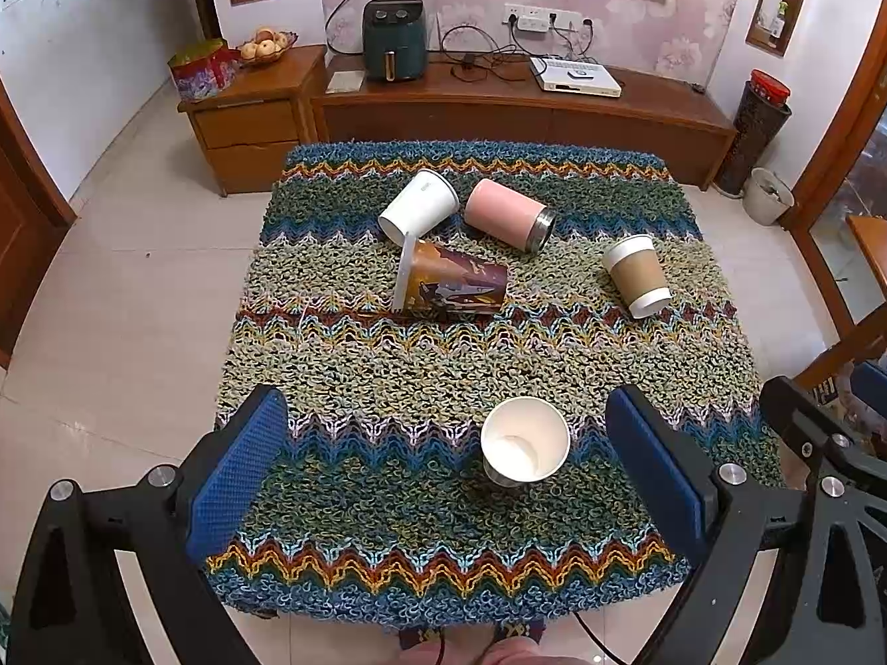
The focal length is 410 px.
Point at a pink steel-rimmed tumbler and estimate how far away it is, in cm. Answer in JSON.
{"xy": [508, 215], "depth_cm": 48.1}
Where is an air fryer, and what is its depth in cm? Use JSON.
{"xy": [393, 39], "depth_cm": 120.6}
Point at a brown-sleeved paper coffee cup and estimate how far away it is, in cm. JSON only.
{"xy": [637, 275], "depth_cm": 43.1}
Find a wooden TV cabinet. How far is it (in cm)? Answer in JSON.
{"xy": [508, 111], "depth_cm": 135.2}
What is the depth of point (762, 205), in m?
1.456
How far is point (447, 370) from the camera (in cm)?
42.0
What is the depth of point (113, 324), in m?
1.141
